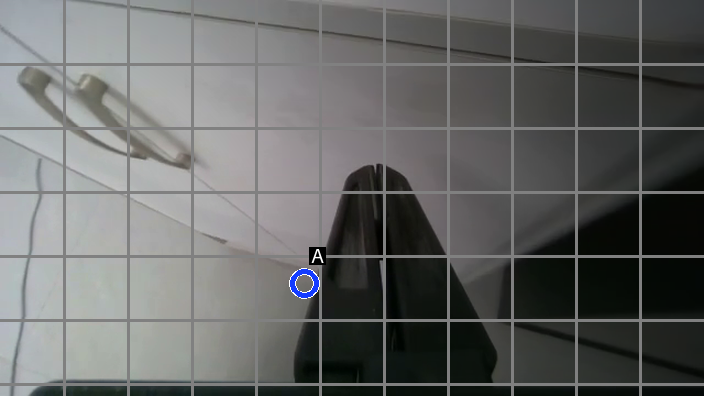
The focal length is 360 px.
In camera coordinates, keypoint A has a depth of 950 mm.
